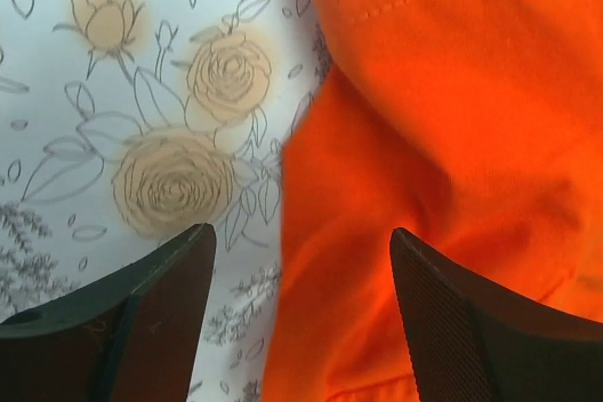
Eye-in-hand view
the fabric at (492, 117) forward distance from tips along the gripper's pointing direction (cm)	2.0
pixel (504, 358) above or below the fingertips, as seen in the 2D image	below
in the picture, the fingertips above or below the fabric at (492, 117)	below
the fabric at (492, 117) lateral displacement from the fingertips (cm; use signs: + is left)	-5.9
